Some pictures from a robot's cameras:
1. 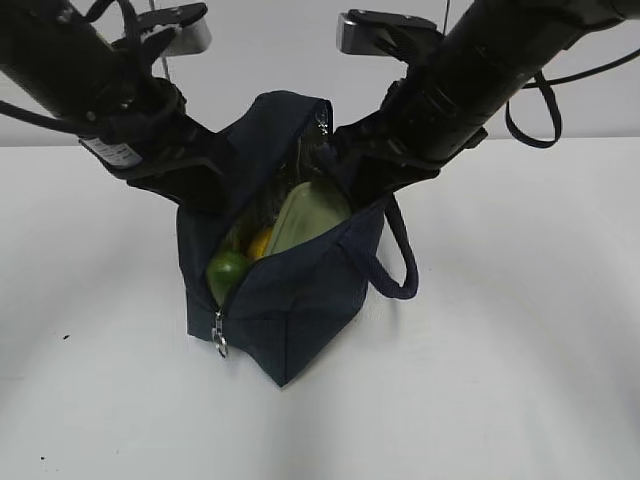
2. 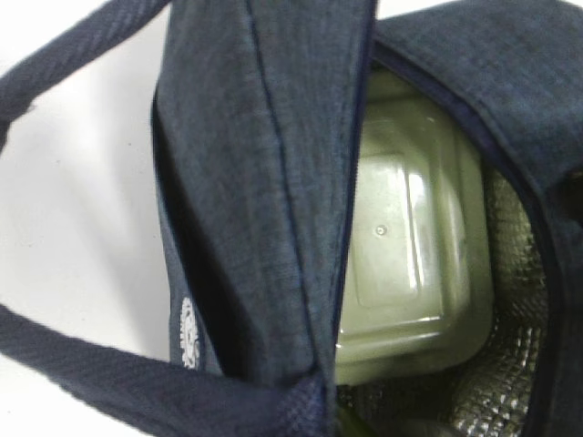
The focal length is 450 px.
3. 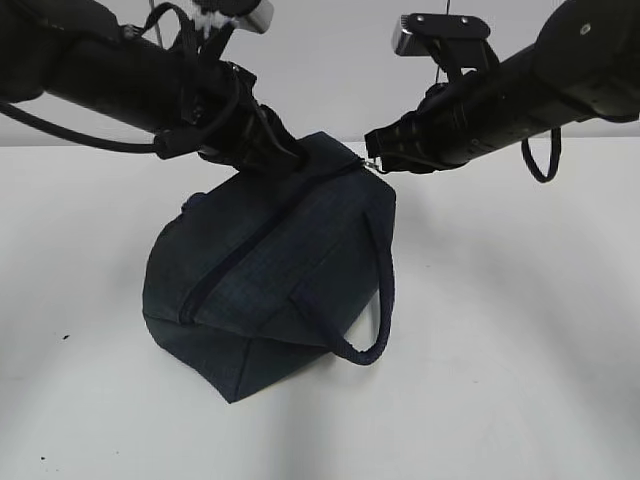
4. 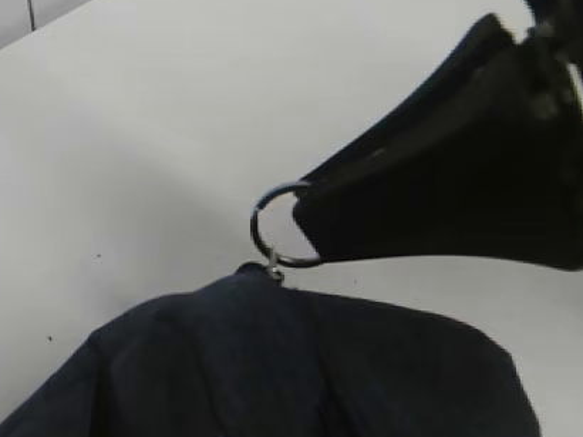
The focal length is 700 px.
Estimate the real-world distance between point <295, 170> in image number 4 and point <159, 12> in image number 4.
0.179 m or so.

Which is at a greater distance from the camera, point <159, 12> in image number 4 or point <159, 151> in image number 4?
Point <159, 12> in image number 4, by depth.

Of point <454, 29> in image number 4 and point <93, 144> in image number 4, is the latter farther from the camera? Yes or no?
no

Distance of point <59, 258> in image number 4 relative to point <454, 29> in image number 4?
0.345 m or so.

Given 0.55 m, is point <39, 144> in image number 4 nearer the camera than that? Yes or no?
yes

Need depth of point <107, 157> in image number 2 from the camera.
0.278 m, roughly.

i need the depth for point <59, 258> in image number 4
About 0.385 m.

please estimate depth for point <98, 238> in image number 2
0.271 m or so.

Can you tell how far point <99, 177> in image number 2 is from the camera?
0.277 m.

